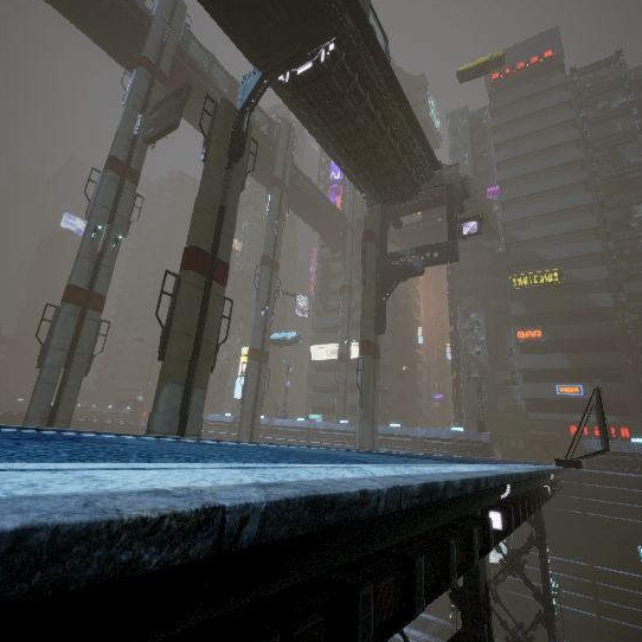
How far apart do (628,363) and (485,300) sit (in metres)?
14.9

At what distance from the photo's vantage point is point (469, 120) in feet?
186

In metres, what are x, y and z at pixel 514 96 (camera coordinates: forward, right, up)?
(51.17, 26.06, 30.48)

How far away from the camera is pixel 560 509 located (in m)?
29.6

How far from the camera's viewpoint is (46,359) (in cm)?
1930

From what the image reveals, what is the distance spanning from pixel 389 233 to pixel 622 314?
25.9 metres

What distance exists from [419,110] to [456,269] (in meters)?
35.1

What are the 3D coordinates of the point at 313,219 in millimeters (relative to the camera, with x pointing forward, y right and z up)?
(52831, -1196, 14430)

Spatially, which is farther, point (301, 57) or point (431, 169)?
point (431, 169)

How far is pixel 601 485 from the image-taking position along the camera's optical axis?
29.0 metres

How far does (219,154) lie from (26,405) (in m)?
83.7

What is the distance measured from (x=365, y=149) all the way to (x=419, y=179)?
539 cm

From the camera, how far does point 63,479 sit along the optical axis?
1.27m

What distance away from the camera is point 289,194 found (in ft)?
156

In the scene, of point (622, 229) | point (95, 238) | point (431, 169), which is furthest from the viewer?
point (622, 229)

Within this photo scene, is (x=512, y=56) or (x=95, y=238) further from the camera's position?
(x=512, y=56)

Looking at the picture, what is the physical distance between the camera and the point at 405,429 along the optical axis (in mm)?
37905

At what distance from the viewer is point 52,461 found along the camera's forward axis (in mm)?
1701

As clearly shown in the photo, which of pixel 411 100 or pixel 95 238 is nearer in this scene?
pixel 95 238

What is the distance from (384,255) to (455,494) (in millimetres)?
28217

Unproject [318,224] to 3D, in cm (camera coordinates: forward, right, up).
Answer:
(5396, -54, 1404)

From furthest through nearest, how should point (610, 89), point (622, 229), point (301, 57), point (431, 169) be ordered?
point (610, 89)
point (622, 229)
point (431, 169)
point (301, 57)

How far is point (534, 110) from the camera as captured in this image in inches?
1934
